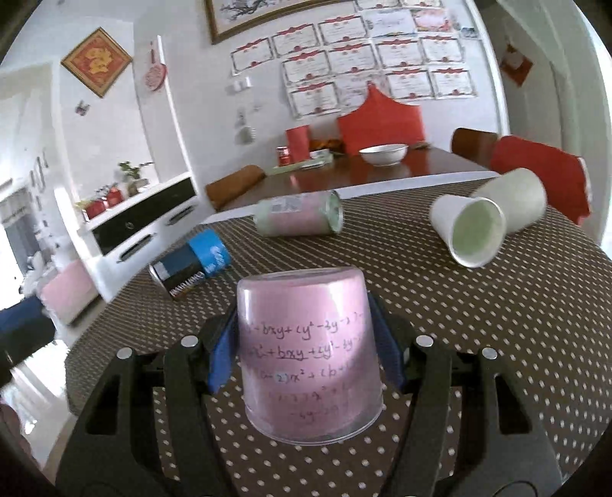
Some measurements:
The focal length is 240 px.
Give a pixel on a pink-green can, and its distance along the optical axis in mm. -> x=302, y=214, 355 mm
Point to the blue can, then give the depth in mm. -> x=191, y=268, 301 mm
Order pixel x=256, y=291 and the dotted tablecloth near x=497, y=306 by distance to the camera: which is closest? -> pixel x=256, y=291
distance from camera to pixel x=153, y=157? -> about 1543 mm
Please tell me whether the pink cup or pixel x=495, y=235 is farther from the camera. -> pixel x=495, y=235
